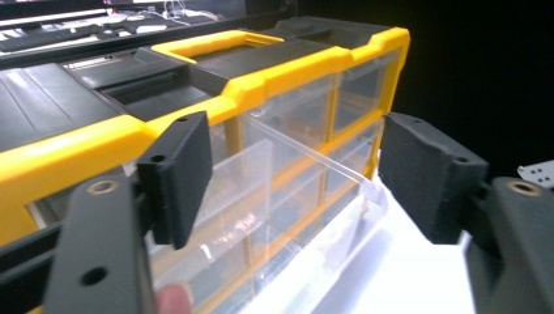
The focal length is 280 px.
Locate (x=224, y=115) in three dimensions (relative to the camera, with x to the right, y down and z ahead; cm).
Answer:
(-3.2, -2.5, 17.3)

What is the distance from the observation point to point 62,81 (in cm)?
18.2

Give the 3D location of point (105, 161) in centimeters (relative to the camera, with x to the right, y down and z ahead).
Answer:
(-8.0, 0.2, 13.1)

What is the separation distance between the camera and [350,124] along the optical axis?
0.340 m

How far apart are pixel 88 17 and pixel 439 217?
1884 millimetres

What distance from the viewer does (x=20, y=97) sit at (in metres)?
0.162

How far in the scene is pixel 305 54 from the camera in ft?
0.781

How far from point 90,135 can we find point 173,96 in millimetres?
71

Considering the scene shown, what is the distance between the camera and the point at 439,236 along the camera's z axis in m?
0.089

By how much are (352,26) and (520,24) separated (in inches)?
13.52

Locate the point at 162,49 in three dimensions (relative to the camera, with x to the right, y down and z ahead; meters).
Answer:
(-0.107, -0.101, 0.263)

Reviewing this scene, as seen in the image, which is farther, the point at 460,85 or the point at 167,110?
the point at 460,85

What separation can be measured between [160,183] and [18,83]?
0.576ft

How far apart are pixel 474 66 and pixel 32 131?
63.8 centimetres

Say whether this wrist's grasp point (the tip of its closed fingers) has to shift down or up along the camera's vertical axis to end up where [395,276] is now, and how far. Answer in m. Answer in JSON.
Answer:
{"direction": "down", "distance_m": 0.180}

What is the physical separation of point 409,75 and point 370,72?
350 mm

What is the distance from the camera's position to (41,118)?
14.1 centimetres

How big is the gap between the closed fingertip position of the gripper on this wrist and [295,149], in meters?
0.061

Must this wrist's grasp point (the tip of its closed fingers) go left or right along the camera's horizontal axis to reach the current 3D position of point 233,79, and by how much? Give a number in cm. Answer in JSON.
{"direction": "left", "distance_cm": 3.3}

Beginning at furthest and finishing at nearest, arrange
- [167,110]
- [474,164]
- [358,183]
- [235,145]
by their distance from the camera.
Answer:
[235,145] > [167,110] > [358,183] > [474,164]

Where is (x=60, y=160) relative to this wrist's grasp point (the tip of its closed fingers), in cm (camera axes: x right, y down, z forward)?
(-9.5, 0.6, 1.0)

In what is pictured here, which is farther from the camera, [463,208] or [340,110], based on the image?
[340,110]

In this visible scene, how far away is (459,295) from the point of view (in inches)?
15.44

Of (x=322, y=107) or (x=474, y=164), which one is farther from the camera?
(x=322, y=107)

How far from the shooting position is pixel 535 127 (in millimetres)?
496

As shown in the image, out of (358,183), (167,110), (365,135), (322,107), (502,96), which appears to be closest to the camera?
(358,183)

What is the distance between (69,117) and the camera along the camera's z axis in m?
0.142
